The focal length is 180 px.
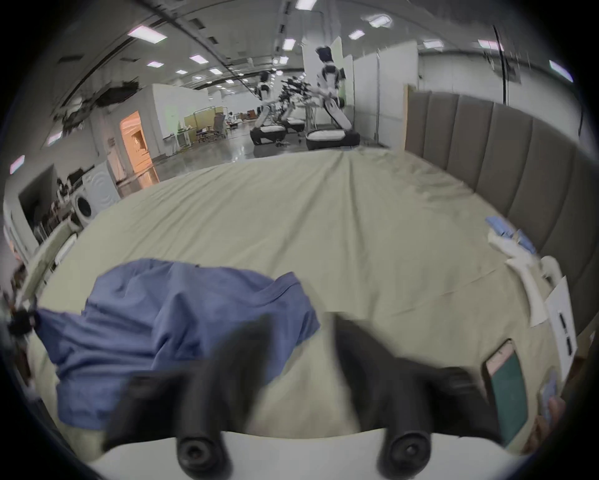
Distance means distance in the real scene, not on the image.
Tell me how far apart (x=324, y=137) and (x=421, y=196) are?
6.636ft

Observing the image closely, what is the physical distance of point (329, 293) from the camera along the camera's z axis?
209 millimetres

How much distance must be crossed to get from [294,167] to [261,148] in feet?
9.980

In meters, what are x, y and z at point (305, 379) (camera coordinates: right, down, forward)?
(0.006, 0.133, 0.136)

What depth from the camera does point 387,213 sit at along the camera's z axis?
328 millimetres

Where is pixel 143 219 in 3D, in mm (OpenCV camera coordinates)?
(-507, -69, 432)

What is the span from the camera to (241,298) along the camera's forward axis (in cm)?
18.4

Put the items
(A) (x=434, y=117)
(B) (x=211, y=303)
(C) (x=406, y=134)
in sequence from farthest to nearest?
1. (C) (x=406, y=134)
2. (A) (x=434, y=117)
3. (B) (x=211, y=303)

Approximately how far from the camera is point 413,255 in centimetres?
23.8

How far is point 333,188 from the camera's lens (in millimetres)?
426

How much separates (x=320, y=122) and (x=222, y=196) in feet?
17.379

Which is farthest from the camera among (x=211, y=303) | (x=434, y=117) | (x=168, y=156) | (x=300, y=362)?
(x=168, y=156)

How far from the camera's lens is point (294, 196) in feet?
1.342

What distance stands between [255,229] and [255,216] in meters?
0.045

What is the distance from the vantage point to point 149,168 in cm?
434.1

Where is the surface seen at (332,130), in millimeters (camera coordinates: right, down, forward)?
(446, -1466, 2061)

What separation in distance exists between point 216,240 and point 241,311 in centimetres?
19.5

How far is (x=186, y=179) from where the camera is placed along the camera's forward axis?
2.169 feet

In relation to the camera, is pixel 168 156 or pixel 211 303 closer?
pixel 211 303

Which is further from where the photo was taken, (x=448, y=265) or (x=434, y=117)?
(x=434, y=117)

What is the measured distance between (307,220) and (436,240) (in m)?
0.244

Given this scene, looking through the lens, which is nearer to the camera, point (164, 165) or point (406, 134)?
point (406, 134)

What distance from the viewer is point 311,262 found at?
0.826ft
